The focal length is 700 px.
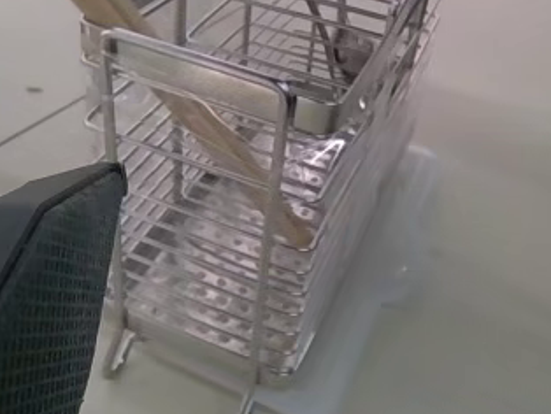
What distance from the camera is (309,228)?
0.807 ft

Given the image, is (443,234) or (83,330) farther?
(443,234)

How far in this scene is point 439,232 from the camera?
0.353m

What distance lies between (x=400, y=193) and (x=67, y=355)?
30.7 centimetres

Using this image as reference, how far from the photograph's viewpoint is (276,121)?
0.180 meters

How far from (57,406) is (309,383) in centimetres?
20.9

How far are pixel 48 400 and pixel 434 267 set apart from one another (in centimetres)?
27.6

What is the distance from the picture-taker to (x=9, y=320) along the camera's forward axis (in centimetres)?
6.7

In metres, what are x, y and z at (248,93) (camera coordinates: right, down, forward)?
(-0.007, -0.030, 0.179)

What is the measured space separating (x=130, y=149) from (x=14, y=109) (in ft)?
0.611

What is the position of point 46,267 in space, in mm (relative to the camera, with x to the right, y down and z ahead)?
(-24, 6, 74)

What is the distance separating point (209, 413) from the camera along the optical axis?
10.51 inches

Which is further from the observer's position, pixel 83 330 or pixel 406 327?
pixel 406 327

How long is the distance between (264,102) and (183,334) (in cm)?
12.6

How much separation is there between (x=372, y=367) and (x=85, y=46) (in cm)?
17.1

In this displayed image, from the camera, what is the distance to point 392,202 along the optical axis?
36.7 centimetres

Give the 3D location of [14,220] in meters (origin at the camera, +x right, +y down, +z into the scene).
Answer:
(-0.028, 0.001, 0.075)

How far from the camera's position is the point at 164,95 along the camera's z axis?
21.6 centimetres

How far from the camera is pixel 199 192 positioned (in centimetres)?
33.6

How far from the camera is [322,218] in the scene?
0.241 metres
